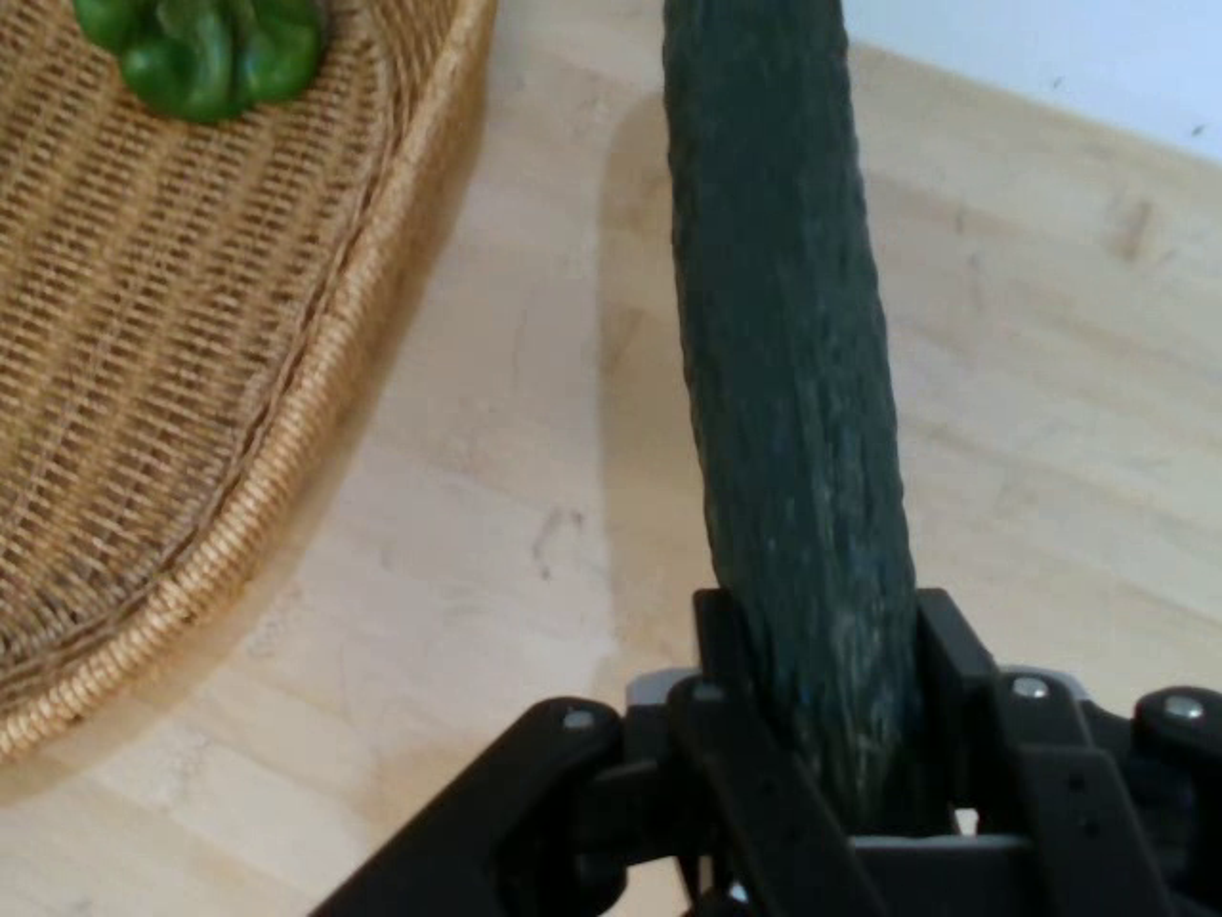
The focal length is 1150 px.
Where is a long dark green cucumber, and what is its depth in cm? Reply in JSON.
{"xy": [774, 262], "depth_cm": 17.0}
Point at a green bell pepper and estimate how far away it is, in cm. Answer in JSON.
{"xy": [197, 58], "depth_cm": 34.6}
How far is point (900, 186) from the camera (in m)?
0.36
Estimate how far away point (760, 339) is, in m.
0.17
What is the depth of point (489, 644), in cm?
31.7
